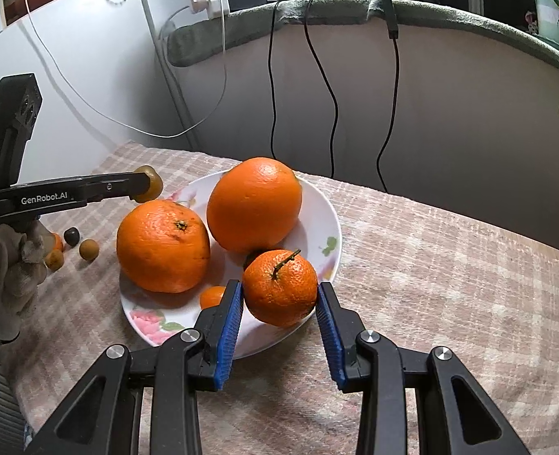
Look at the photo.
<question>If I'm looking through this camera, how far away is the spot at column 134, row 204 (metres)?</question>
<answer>0.290 metres.</answer>
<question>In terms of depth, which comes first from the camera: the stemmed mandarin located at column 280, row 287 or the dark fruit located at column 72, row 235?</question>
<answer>The stemmed mandarin.</answer>
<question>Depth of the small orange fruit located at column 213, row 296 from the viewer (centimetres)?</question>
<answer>15.9 centimetres.</answer>
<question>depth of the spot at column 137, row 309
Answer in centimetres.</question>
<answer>15.4 centimetres.</answer>
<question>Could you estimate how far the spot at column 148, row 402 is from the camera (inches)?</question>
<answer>5.1 inches.</answer>
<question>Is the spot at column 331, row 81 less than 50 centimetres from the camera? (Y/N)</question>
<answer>Y.</answer>
